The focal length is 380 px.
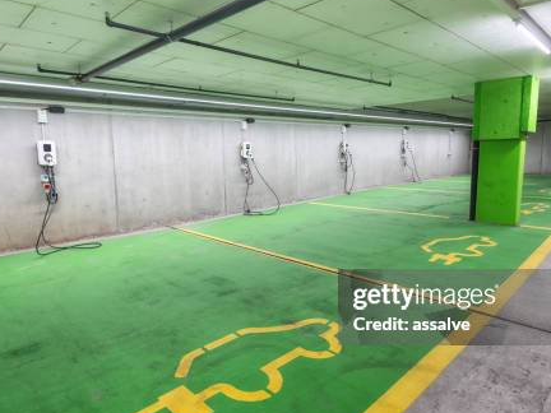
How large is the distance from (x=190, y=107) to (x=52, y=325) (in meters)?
5.72

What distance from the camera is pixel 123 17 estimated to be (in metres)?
3.75

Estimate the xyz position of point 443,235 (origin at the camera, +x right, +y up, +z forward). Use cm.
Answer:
(296, -52, 672)

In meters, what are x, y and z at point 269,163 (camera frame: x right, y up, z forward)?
(-0.17, 1.19, 10.68)

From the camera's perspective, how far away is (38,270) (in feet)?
17.4

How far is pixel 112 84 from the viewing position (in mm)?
6477

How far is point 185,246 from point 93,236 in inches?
85.1

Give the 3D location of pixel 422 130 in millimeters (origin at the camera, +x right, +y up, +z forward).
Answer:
(6835, 3502, 17841)

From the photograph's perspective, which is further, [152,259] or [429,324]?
[152,259]

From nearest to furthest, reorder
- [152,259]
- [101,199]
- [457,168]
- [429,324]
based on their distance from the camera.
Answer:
[429,324] < [152,259] < [101,199] < [457,168]

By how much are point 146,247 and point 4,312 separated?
272 centimetres

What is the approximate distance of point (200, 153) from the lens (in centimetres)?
903

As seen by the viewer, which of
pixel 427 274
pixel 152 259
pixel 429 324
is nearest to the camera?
pixel 429 324

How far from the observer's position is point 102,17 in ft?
12.1

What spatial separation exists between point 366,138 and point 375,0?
36.6 feet

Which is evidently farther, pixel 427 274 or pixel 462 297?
pixel 427 274

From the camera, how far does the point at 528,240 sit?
6.15m

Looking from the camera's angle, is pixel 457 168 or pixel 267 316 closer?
pixel 267 316

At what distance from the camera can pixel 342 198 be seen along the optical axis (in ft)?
40.2

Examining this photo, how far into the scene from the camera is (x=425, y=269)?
483 cm

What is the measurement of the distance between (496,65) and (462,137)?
16.4 m

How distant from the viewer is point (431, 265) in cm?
498

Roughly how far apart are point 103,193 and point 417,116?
1110 centimetres
